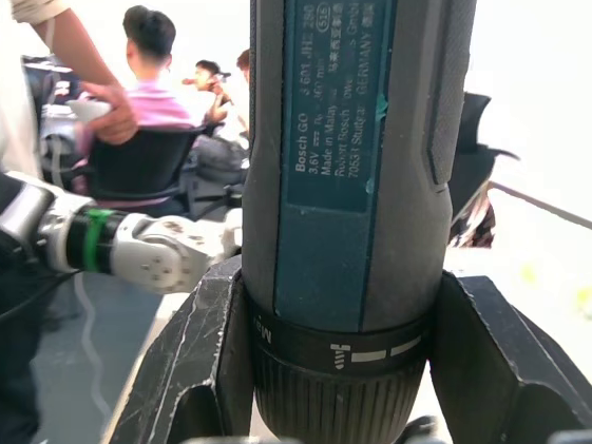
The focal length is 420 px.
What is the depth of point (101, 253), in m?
0.346
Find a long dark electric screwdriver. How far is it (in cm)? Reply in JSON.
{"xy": [360, 53], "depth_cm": 5.9}
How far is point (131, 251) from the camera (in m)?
0.340
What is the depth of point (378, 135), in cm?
6.1
